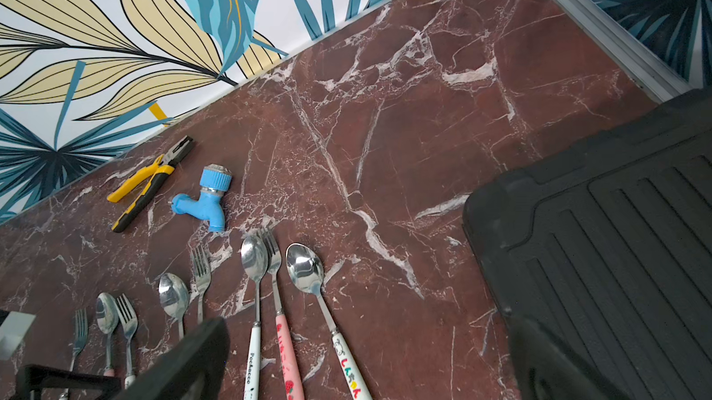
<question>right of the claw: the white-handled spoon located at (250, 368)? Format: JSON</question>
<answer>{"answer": false}</answer>
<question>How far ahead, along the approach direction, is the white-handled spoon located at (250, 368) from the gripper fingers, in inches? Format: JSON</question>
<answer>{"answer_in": 5}</answer>
